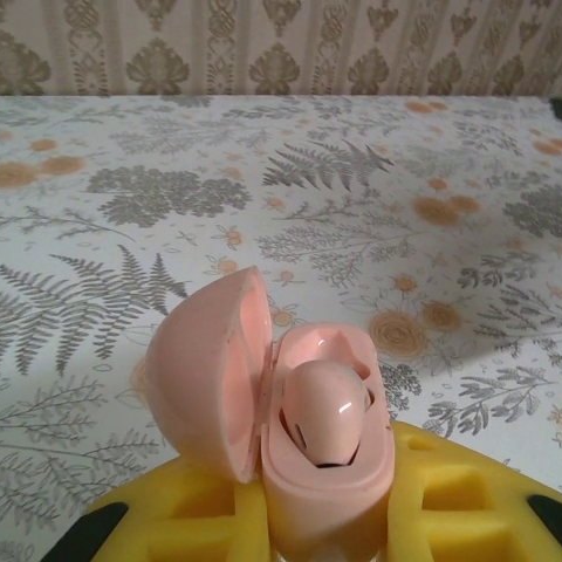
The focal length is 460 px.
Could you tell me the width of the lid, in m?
0.020m
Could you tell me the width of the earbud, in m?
0.012m
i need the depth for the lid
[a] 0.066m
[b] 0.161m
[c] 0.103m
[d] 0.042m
a
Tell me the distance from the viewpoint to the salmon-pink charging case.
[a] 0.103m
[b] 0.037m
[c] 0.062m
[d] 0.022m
c
